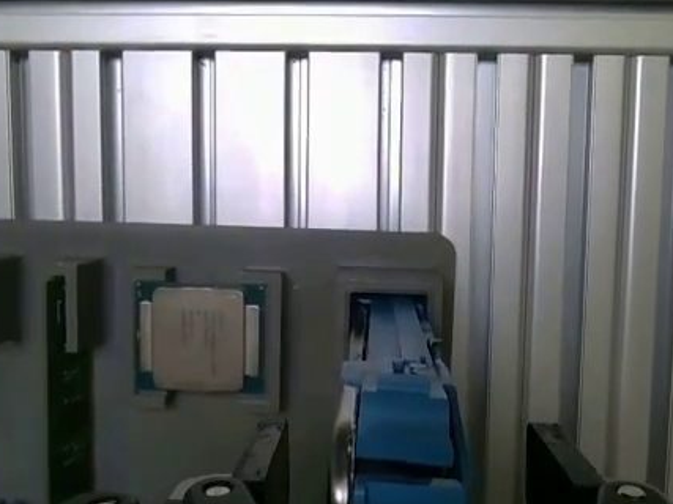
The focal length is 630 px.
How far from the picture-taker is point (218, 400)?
0.857 ft

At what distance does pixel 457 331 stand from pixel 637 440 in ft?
0.301

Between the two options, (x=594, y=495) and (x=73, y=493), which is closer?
(x=594, y=495)

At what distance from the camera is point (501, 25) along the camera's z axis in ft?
0.826

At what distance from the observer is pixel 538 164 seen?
25.7 cm

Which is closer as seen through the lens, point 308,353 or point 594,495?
point 594,495

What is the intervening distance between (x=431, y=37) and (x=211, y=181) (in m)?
0.109

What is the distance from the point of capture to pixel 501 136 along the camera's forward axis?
0.256 meters

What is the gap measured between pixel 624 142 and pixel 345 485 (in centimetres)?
20.2

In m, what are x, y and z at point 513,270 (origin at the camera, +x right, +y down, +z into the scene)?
(0.075, 0.008, 0.261)

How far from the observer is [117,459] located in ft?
0.880

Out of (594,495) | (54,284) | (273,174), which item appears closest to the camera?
(594,495)

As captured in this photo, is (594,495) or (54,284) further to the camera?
(54,284)

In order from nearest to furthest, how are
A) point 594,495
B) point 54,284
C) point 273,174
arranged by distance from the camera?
1. point 594,495
2. point 54,284
3. point 273,174

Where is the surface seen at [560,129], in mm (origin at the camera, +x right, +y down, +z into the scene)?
(93, -51, 255)

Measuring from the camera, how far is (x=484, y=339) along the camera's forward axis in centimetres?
26.4

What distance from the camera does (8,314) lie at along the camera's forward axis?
25.7 centimetres

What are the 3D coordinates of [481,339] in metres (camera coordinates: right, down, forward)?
(0.062, 0.037, 0.264)

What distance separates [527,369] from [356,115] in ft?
0.425

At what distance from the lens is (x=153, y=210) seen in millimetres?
266

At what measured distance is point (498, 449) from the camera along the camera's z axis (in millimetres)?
267

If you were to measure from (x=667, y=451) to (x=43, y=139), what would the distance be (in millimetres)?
299

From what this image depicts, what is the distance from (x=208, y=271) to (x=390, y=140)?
92mm
